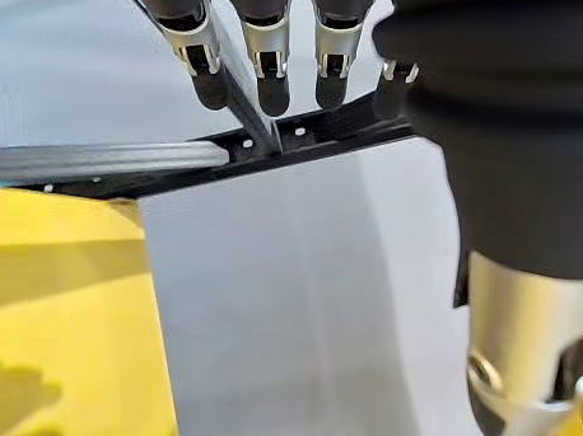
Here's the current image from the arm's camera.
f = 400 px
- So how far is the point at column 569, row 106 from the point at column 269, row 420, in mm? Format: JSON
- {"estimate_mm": 655}
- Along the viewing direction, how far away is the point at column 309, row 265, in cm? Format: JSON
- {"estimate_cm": 62.3}
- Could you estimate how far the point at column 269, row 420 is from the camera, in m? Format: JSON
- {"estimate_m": 0.613}
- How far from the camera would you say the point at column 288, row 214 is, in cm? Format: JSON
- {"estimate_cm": 63.1}
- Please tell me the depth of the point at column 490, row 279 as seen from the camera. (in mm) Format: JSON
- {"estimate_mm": 70}
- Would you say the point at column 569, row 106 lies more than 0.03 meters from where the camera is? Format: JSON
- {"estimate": true}
